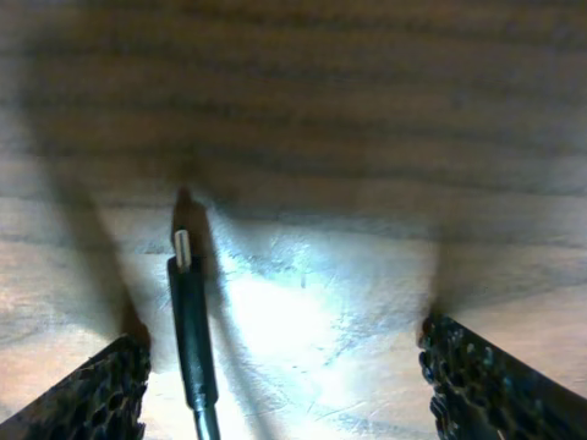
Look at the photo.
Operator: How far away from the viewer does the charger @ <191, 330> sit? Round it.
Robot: About 7 cm.
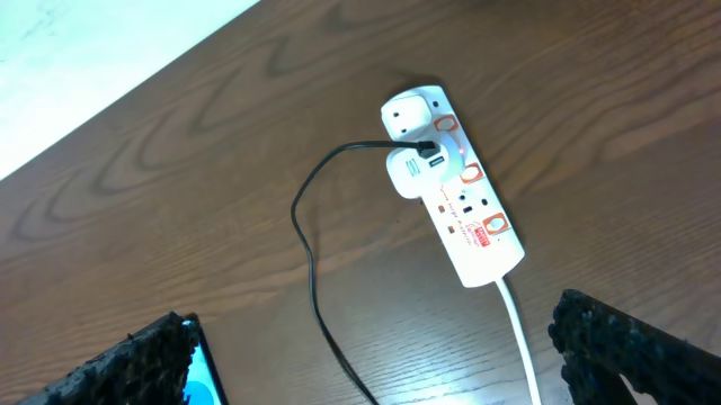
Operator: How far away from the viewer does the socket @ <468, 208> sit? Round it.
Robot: About 35 cm.
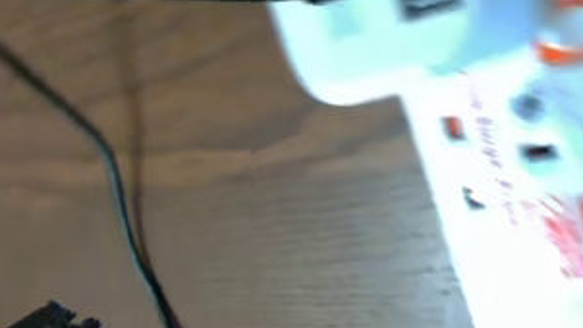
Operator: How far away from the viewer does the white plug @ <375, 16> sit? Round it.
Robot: About 14 cm.
